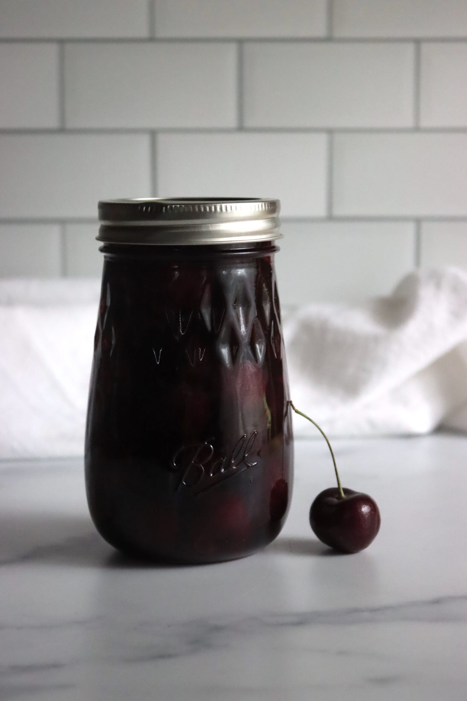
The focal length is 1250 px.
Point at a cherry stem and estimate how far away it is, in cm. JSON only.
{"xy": [327, 442], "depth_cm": 57.9}
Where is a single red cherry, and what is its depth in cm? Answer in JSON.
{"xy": [343, 513], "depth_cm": 56.3}
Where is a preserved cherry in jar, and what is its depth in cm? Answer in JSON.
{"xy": [189, 381], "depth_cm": 52.3}
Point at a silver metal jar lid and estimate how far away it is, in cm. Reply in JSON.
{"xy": [188, 221], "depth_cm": 51.4}
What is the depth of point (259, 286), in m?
0.540
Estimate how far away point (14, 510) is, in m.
0.643
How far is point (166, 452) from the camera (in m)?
0.525
